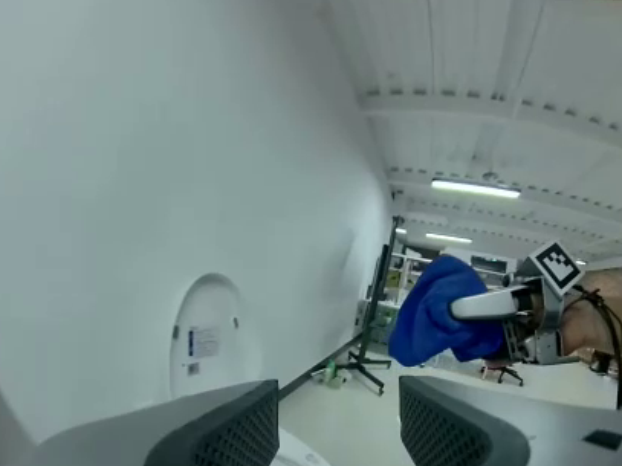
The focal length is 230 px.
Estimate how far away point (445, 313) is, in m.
0.240
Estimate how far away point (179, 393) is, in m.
0.566
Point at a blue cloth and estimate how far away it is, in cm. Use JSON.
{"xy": [440, 310], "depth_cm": 24.1}
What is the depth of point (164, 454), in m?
0.037
